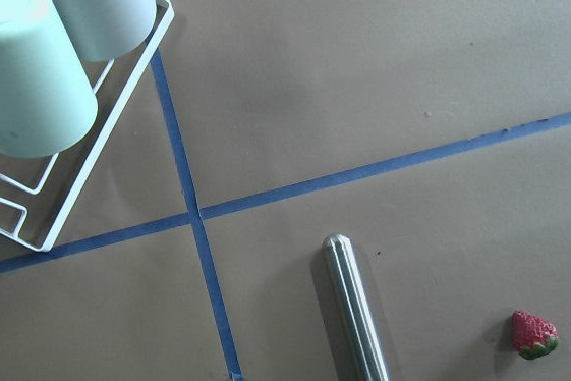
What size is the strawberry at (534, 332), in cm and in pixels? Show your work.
True span ≈ 3.3 cm
Edges: (534, 315), (534, 359)
Span in pixels = 359 - 315 = 44 px
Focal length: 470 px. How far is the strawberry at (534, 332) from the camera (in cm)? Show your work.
Distance from the camera = focal length × true span / span in pixels = 470 × 3.3 / 44 = 35.2 cm
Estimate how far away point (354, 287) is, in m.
0.36
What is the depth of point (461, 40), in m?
0.40
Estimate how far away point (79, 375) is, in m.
0.38
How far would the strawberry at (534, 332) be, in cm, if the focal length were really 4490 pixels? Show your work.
Distance from the camera = focal length × true span / span in pixels = 4490 × 3.3 / 44 = 336.8 cm
